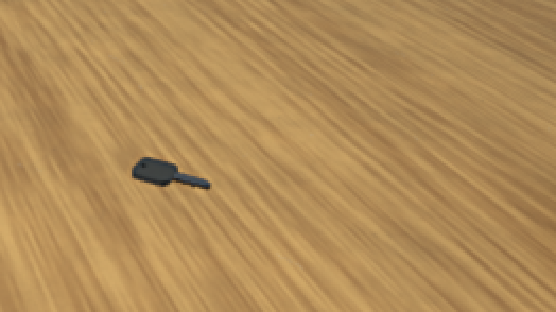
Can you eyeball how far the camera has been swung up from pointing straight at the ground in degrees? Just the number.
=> 64
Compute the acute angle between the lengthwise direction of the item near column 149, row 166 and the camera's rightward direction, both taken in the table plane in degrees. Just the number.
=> 12
